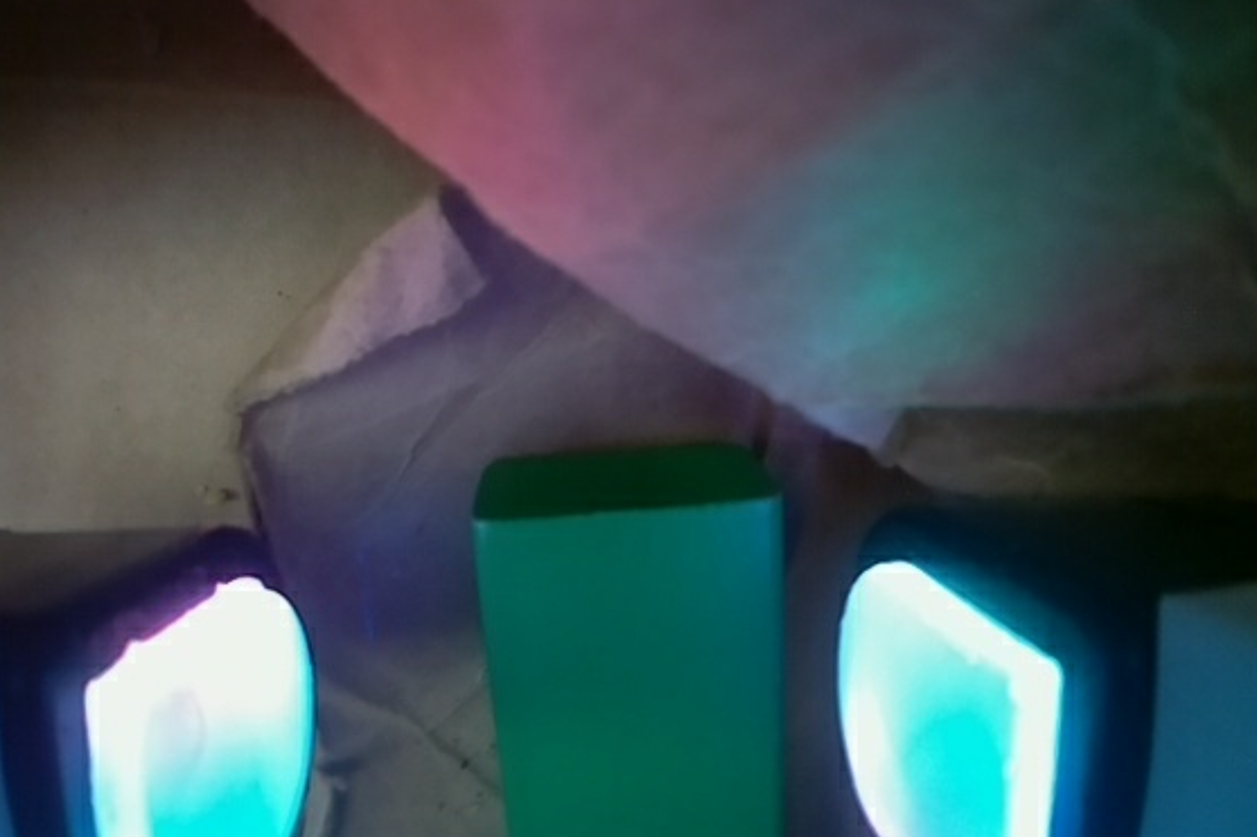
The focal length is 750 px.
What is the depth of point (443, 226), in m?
0.09
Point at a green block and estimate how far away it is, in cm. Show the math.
Location: (628, 567)
Opposite edges: (488, 645), (781, 645)
Size in the image = 781 - 488 = 293 px
Physical size ≈ 2.8 cm
Depth = focal length * physical size / size in the image = 750 * 2.8 / 293 = 7.2 cm
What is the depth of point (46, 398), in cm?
8.4
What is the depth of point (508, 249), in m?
0.09
